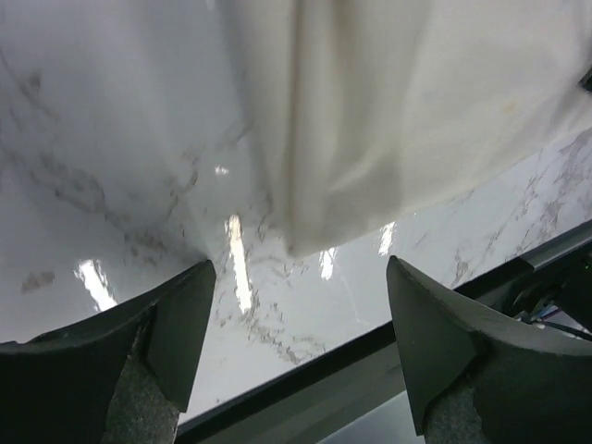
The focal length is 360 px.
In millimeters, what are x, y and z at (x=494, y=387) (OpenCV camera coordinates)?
(35, 30, 65)

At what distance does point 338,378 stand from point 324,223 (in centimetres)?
16.6

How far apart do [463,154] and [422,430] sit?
13.9 cm

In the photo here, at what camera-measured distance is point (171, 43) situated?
0.097 meters

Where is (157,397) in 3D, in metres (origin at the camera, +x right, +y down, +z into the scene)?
(-0.037, 0.045, 0.093)

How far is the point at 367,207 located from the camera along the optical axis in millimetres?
178

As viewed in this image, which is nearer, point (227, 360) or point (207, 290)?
point (207, 290)

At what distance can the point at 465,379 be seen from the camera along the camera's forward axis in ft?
0.253

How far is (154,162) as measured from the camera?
11.3cm

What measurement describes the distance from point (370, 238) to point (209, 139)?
10.8 cm

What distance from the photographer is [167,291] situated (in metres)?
0.104

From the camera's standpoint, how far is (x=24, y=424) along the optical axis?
5.4 cm

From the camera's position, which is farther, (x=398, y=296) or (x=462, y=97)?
(x=462, y=97)

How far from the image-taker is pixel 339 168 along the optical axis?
154 millimetres

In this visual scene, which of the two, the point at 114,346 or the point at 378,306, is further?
the point at 378,306

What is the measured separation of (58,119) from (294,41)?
7.1 centimetres

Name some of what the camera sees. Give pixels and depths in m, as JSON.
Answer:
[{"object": "cream t-shirt", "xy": [370, 111], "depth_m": 0.143}]

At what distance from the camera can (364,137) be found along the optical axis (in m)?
0.150
